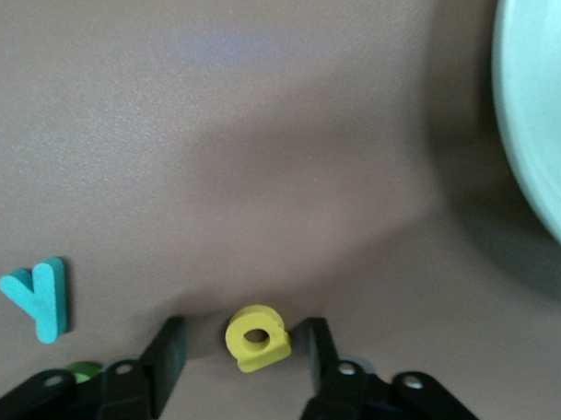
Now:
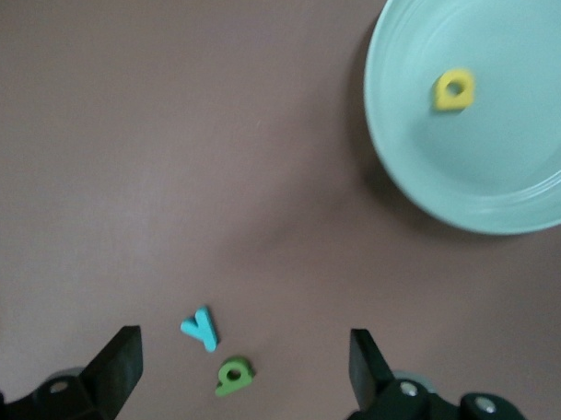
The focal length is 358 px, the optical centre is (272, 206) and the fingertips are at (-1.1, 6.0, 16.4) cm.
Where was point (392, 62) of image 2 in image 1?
out of view
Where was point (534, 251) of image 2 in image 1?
out of view
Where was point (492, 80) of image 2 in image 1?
out of view
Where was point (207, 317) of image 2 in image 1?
[57, 279]
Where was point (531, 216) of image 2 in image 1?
out of view
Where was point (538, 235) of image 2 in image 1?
out of view
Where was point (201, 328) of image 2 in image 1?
[38, 295]
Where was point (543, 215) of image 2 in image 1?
out of view
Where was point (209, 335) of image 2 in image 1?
[51, 312]
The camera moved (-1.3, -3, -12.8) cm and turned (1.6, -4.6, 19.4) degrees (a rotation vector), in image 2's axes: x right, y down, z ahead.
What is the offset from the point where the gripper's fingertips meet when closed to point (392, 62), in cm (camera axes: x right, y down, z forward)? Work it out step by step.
Same point in image 1: out of view, so can't triangulate
Depth ≈ 23.7 cm
Right of the camera ≈ 8.1 cm
Down from the camera ≈ -9.7 cm
From the fingertips = (right, down, depth) − fingertips = (8.1, -9.7, 23.7) − (-1.1, 6.0, 16.4) = (9.2, -15.7, 7.3) cm
Between the fingers? no
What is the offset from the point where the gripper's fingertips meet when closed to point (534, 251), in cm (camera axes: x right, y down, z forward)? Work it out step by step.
Same point in image 1: out of view, so can't triangulate
Depth ≈ 26.7 cm
Right of the camera ≈ 19.9 cm
Down from the camera ≈ 3.4 cm
From the fingertips = (right, down, depth) − fingertips = (19.9, 3.4, 26.7) − (-1.1, 6.0, 16.4) = (21.0, -2.6, 10.3) cm
Between the fingers? no
